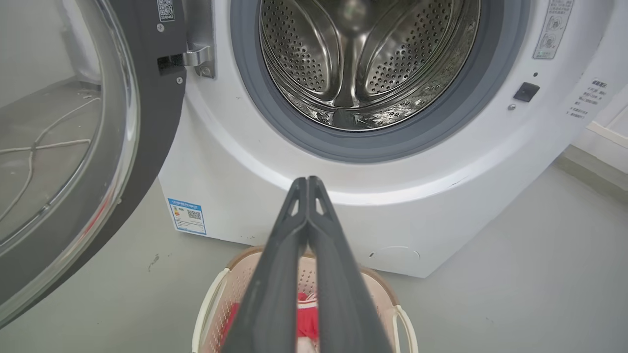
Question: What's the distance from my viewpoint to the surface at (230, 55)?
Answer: 31.8 centimetres

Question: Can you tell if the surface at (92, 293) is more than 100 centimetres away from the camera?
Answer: nope

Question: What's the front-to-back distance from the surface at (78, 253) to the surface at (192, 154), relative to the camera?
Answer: 22.4 centimetres

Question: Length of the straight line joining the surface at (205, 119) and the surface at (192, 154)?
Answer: 7.4 centimetres

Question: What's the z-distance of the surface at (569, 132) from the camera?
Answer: 31.3 centimetres

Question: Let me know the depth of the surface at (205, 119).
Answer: 36.7 centimetres

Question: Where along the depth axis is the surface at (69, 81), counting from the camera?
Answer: 18.3 centimetres

